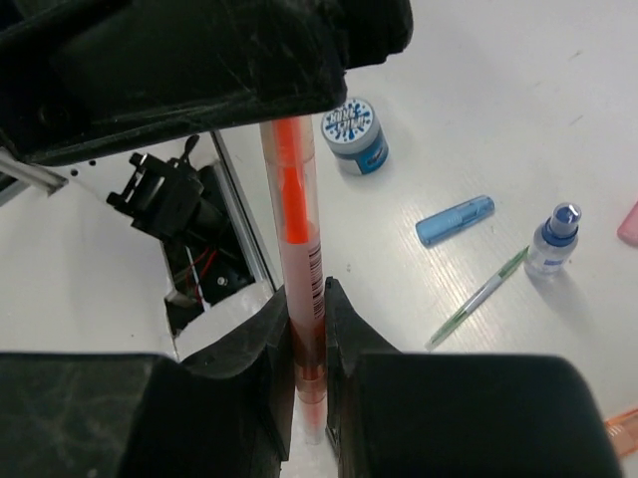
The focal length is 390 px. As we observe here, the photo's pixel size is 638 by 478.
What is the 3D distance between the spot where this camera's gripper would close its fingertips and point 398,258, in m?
0.295

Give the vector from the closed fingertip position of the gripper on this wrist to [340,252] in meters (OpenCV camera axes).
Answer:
(0.021, 0.000, 0.308)

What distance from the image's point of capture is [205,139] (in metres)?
0.592

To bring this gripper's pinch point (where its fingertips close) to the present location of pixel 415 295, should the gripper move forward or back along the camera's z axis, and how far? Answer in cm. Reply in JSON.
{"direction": "forward", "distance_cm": 26.2}

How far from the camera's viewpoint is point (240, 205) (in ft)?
1.742

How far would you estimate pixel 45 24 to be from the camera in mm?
76

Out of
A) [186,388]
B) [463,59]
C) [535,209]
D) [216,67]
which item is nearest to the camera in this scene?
[186,388]

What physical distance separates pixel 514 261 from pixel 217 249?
349 mm

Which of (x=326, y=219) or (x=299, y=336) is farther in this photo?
(x=326, y=219)

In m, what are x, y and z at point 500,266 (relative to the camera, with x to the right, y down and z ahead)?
(0.175, 0.031, 0.393)

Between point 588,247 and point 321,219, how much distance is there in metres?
0.282

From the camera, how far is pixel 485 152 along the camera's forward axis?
0.439m

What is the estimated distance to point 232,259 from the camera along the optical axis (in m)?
0.497

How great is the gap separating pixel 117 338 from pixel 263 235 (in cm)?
24.5

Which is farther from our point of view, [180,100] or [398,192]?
[398,192]

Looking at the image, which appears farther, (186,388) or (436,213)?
(436,213)

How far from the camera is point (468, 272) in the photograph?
402 mm

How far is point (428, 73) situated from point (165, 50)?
0.496 meters

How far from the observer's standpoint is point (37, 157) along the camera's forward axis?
87 mm

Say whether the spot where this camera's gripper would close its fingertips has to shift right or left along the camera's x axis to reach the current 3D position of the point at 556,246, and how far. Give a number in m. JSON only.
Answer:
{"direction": "right", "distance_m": 0.181}

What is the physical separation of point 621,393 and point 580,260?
0.389 ft

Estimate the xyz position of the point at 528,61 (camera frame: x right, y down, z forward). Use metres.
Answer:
(0.239, -0.208, 0.459)

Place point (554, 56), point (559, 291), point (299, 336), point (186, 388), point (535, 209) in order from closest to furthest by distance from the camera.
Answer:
point (186, 388) < point (299, 336) < point (559, 291) < point (535, 209) < point (554, 56)

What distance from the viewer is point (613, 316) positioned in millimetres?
346

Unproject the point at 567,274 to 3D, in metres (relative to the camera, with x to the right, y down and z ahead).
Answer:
(0.229, 0.037, 0.370)

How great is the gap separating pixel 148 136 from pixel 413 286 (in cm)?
36.7

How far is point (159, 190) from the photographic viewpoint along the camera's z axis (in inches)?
15.74
